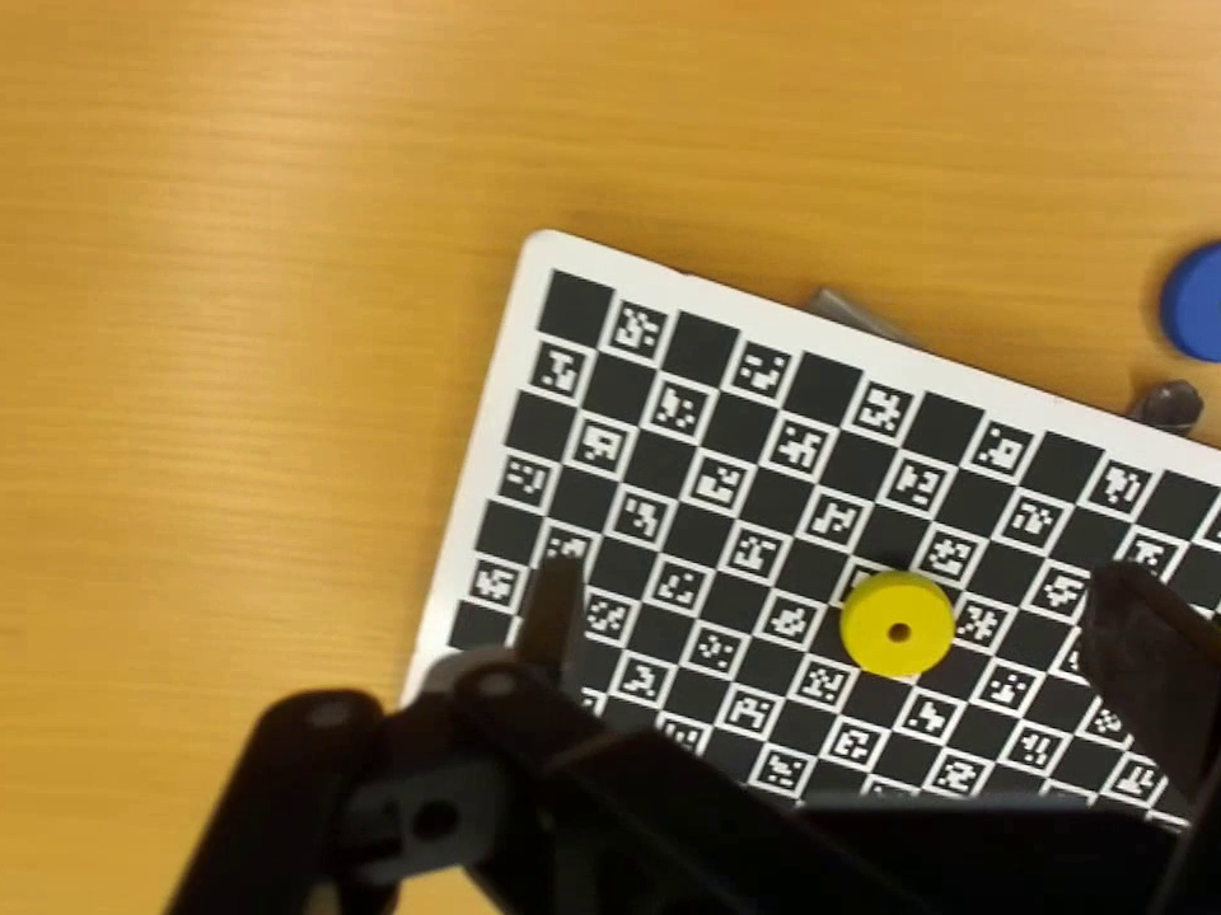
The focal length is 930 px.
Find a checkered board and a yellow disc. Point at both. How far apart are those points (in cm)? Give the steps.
Checkered board: at (734, 449), depth ≈ 29.9 cm
Yellow disc: at (897, 608), depth ≈ 30.6 cm
Offset in the image plane ≈ 7.5 cm
Depth offset = 30.6 − 29.9 = 0.7 cm
Straight-line distance = √(offset in the image plane² + depth offset²) = √(7.5² + 0.7²) = 7.5 cm
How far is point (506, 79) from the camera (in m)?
0.285
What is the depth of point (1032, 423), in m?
0.290
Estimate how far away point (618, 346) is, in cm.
28.9
